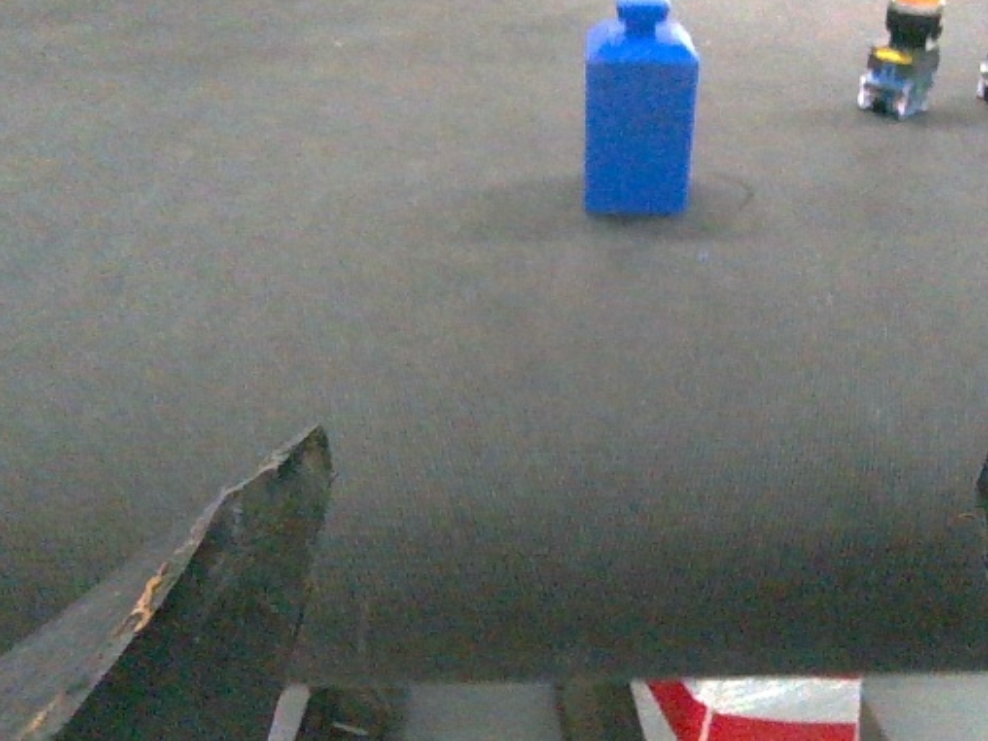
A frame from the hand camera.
(1) How far is the blue bin seen at (638, 51) beyond where the jaws currently end, along the gripper axis?
Solution: 252 millimeters
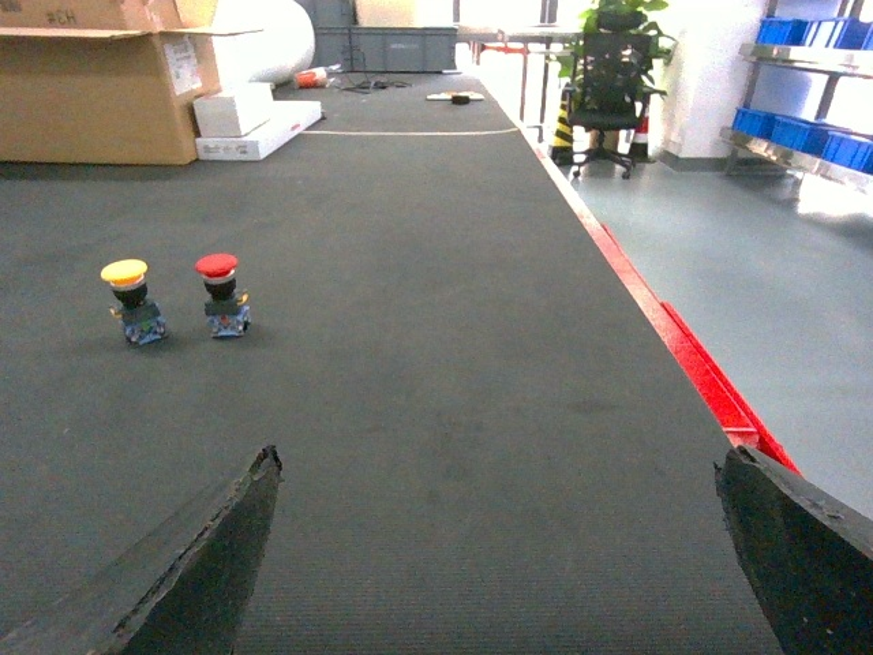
(2) How far is the dark conveyor belt seen at (495, 442) beyond where the jaws currently end, along the gripper axis?
Solution: 253 millimeters
